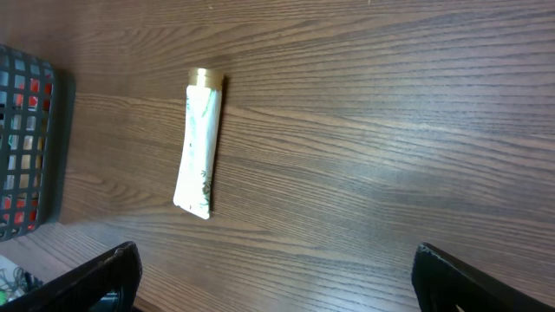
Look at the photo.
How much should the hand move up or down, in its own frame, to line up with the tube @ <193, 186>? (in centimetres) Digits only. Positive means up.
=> -14.1
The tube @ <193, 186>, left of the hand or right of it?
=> left
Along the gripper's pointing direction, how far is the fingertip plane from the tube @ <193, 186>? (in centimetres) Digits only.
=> 27.9
